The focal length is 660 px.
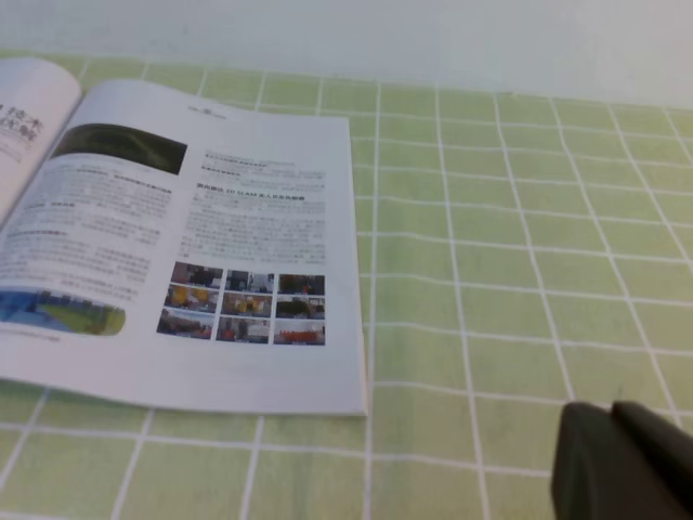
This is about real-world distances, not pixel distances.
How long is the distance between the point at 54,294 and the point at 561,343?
0.833ft

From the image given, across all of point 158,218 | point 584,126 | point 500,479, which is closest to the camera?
point 500,479

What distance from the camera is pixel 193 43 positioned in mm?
546

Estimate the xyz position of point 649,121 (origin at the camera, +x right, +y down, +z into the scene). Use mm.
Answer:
(258, -129, 546)

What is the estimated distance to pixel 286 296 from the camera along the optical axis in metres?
0.347

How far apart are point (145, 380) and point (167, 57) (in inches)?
13.72

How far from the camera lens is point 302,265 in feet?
1.203

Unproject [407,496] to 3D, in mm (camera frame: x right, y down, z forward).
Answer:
(29, 87, 265)

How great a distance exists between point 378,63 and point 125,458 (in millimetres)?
401

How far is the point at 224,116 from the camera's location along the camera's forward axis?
48.6cm

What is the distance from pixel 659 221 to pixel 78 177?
1.197ft

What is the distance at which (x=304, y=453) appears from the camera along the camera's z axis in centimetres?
27.6

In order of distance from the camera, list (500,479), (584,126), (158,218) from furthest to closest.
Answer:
(584,126) → (158,218) → (500,479)

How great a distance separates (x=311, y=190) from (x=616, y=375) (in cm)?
21.1

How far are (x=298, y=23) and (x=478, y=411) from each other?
367mm

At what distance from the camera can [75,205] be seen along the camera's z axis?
0.367 m

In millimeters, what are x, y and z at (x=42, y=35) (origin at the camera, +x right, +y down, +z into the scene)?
(-238, -199, 542)

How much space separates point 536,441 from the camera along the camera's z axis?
0.292 meters

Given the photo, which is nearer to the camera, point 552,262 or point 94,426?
point 94,426

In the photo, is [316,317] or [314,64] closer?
[316,317]

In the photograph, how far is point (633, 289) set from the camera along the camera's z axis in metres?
0.377

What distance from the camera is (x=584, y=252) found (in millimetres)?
400
